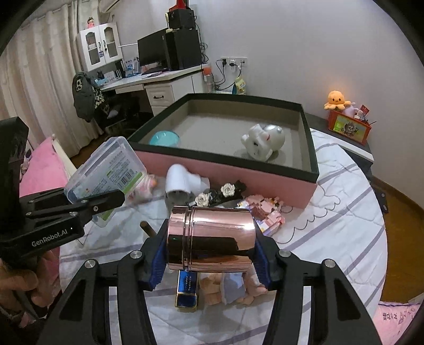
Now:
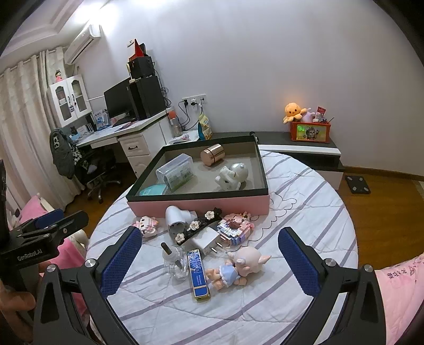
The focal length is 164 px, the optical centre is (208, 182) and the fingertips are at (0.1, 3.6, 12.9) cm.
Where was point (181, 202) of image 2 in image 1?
[193, 162]
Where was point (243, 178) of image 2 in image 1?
[276, 146]
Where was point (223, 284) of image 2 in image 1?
[220, 300]
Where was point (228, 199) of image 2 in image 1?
[257, 173]
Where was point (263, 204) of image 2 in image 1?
[303, 193]
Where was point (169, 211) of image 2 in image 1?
[173, 171]
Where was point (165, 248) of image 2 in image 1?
[147, 230]
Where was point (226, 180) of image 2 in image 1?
[256, 142]
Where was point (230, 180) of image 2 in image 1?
[260, 143]
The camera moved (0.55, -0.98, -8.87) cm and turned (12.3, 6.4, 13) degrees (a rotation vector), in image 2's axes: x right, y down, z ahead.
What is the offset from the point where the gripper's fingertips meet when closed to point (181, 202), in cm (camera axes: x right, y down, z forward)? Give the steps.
In image 1: (193, 162)
Lens distortion: small
With the camera's turn undone = (193, 162) rotated by (-12.3, -6.4, -13) degrees = (174, 203)
Parallax in x = 174 - 181 = -7 px, too small to triangulate
Estimated depth: about 29.0 cm
Right of the camera: about -4.9 cm
Down from the camera: about 3.7 cm
From the fingertips = (right, down, depth) - fingertips = (-4.9, 3.7, 29.0) - (0.1, 3.6, 12.9) = (-5.0, 0.1, 16.1) cm
Would the fingertips close on that exact spot? no
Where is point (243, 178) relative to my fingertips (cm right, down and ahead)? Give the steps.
In image 1: (276, 146)
Lens distortion: too large to triangulate
Estimated depth: about 33.3 cm
Right of the camera = (x - centre x) * depth / focal length = (243 - 208) * 33.3 / 164 = 7.1 cm
Down from the camera = (y - centre y) * depth / focal length = (178 - 182) * 33.3 / 164 = -0.8 cm
From the fingertips = (right, down, depth) - fingertips = (7.1, -0.8, 33.3) - (0.1, 3.6, 12.9) = (7.0, -4.4, 20.4) cm
Would the fingertips close on that exact spot? no
